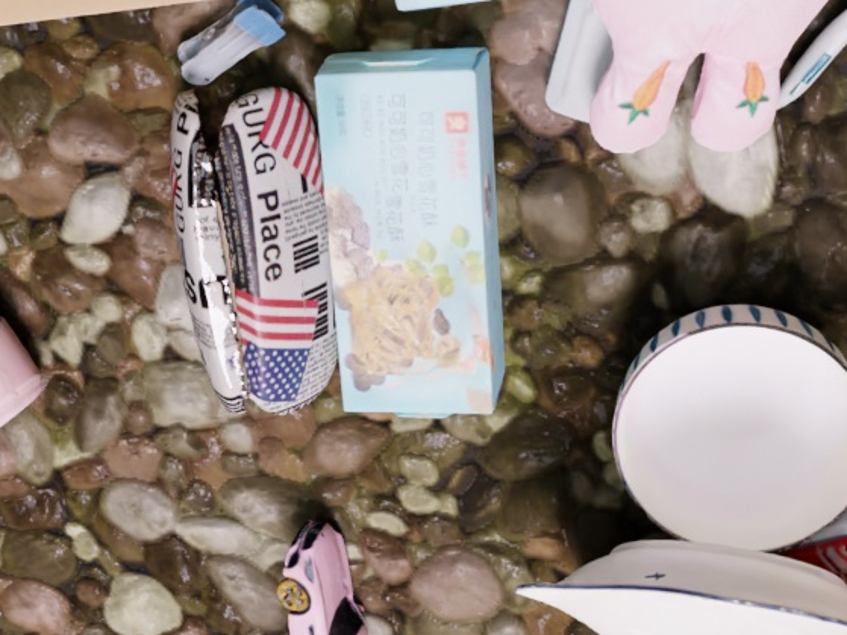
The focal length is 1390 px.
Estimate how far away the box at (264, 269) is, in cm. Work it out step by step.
Edge pixels: (241, 94), (268, 413)
Real size ≈ 15.6 cm
Size in the image = √((268 - 241)² + (413 - 94)²) = 320 px
Depth = focal length · real size / size in the image = 1390 · 15.6 / 320 = 67.8 cm
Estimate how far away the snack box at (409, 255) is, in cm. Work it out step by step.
Edge pixels: (399, 51), (423, 418)
Real size ≈ 17.5 cm
Size in the image = √((423 - 399)² + (418 - 51)²) = 368 px
Depth = focal length · real size / size in the image = 1390 · 17.5 / 368 = 66.1 cm
